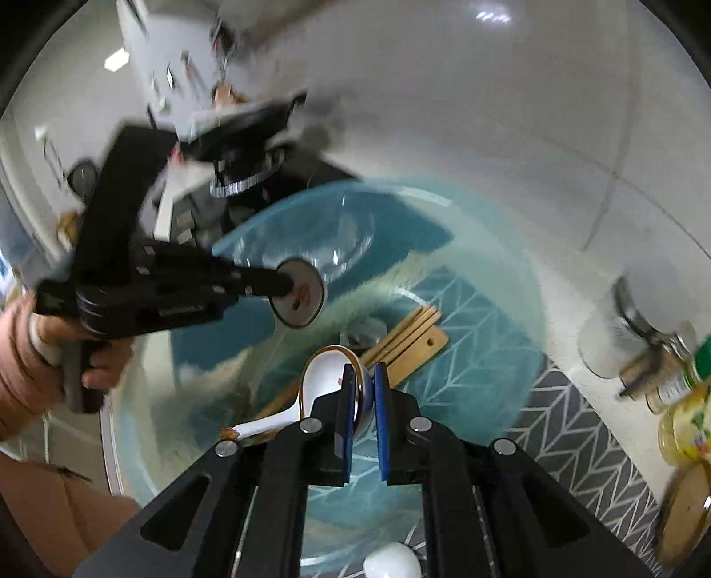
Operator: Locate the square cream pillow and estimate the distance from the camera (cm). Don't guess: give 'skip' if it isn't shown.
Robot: skip
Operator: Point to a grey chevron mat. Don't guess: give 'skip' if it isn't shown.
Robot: <577, 444>
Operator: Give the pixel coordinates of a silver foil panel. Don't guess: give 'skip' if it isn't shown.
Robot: skip
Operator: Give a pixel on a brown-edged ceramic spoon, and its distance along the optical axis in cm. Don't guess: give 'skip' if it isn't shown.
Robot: <297, 292>, 20.1 centimetres
